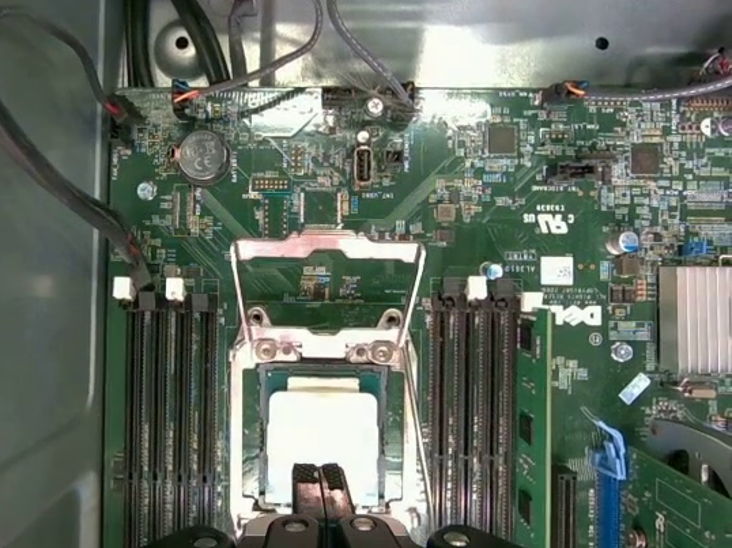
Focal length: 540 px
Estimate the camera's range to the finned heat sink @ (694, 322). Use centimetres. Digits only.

20.5

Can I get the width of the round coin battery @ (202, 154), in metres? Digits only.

0.022

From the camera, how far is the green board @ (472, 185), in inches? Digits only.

8.7

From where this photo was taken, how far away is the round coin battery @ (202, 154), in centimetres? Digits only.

21.9

